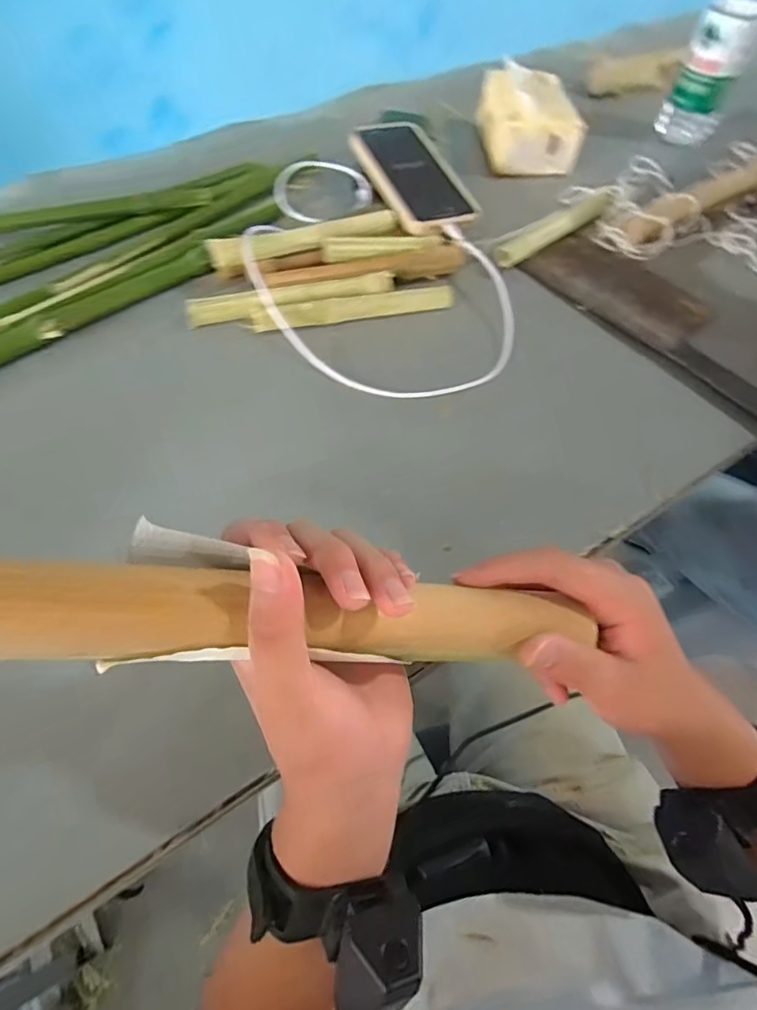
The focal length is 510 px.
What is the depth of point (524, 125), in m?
0.578
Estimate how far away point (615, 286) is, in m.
0.496
